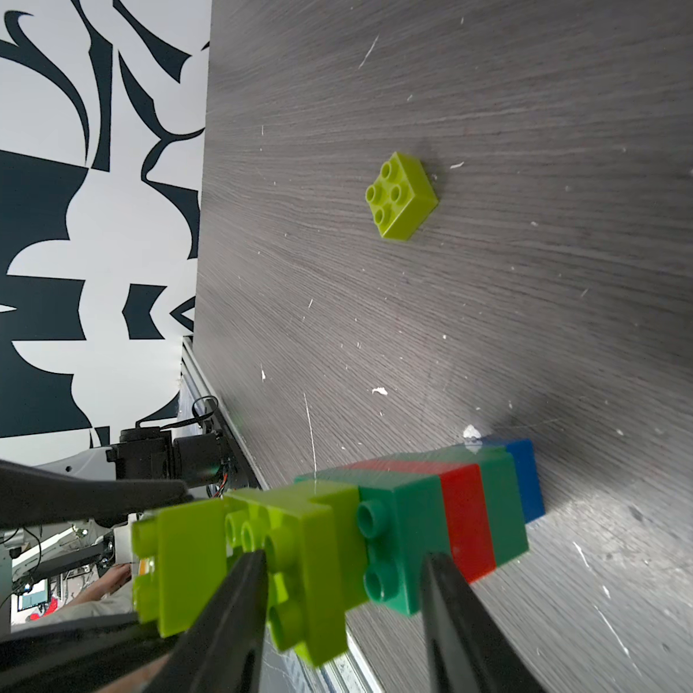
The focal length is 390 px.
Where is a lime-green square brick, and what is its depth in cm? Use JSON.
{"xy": [400, 196], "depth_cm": 21.2}
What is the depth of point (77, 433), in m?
0.730
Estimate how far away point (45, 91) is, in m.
0.550
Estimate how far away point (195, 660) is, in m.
0.062
